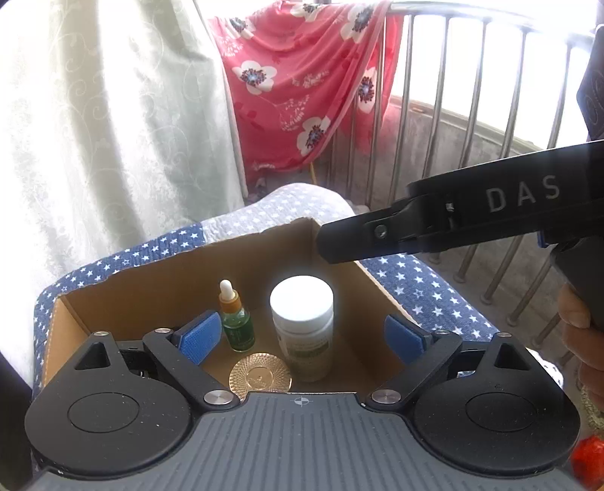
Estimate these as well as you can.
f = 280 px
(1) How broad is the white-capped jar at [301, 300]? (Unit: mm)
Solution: 47
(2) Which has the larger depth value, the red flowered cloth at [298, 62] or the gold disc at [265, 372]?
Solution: red flowered cloth
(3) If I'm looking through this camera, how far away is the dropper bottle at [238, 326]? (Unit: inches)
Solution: 10.3
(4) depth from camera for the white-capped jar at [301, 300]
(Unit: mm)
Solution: 217
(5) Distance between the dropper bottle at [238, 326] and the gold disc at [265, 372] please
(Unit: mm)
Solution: 55
